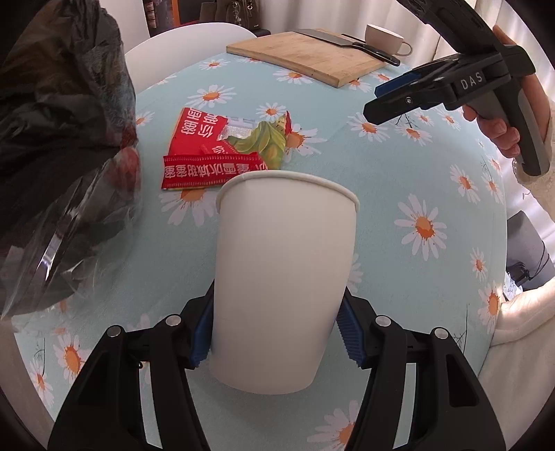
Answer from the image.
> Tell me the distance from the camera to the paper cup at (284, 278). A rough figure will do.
77 mm.
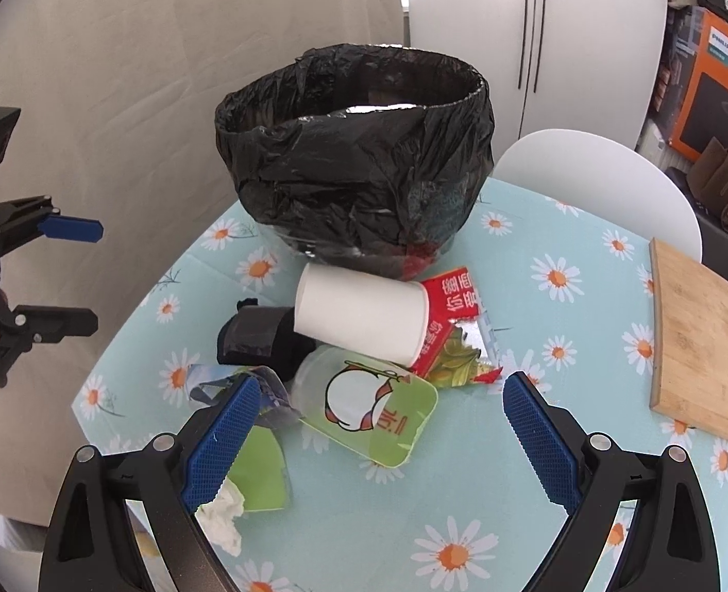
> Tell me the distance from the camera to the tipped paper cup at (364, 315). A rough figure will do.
223 mm.
